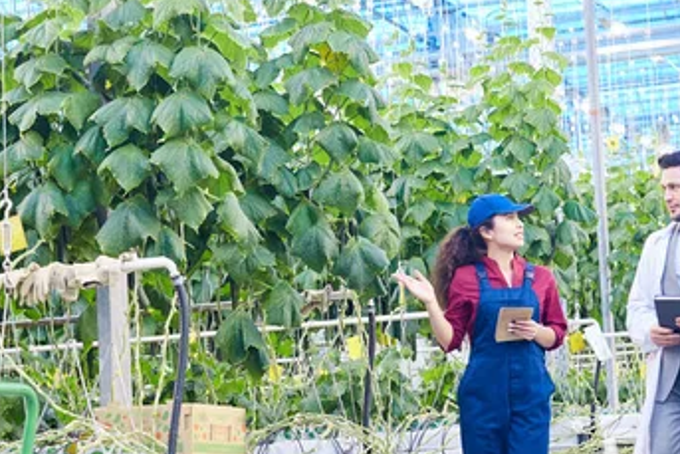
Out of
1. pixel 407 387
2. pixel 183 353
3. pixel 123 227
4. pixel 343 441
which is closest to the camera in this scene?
pixel 183 353

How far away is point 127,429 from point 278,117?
1.67 meters

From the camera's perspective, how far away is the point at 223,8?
19.2 feet

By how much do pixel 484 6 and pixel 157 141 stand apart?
14.4m

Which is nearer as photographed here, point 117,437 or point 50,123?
point 117,437

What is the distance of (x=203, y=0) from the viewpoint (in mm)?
4863

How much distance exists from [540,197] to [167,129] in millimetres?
3414

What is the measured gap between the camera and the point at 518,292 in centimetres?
500

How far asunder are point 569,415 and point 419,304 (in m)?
0.92

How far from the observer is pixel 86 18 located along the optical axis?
5075mm

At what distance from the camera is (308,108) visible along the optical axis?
18.4ft

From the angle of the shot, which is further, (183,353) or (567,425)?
(567,425)

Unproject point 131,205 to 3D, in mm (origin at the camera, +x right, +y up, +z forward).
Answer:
(-627, 65, 4739)

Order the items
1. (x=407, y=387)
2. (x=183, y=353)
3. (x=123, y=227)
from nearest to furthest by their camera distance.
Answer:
(x=183, y=353) → (x=123, y=227) → (x=407, y=387)

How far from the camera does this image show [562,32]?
1991cm

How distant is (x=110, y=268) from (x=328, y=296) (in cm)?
180

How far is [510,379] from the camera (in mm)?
4893

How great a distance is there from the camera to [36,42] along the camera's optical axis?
479cm

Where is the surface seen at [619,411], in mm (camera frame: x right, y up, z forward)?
(1658, -1094, 9113)

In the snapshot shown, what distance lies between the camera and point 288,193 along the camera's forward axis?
5.41m

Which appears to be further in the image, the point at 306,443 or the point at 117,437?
the point at 306,443

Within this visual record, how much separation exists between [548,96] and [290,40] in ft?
8.67

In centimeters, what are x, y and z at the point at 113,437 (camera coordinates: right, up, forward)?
(-57, -53, 396)
